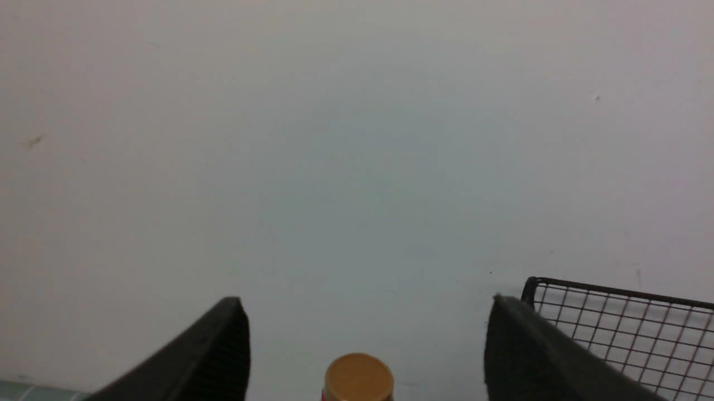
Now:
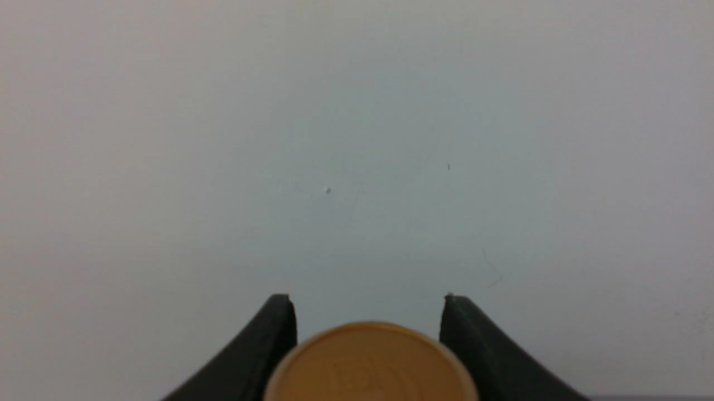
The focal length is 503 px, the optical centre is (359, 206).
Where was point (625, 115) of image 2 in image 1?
out of view
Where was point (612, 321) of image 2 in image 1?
out of view
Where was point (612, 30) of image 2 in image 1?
out of view
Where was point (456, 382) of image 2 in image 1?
on the gripper
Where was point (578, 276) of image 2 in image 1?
out of view
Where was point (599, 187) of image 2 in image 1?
out of view
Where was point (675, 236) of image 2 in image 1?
out of view
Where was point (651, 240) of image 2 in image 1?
out of view
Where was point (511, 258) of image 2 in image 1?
out of view
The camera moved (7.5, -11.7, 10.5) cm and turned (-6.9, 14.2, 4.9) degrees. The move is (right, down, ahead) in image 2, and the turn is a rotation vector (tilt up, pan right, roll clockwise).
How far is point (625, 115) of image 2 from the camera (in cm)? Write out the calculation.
In image 1: out of view, so can't triangulate
Estimated depth ≈ 24.8 cm
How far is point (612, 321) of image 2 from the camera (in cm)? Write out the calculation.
In image 1: out of view, so can't triangulate
Estimated depth ≈ 29.5 cm
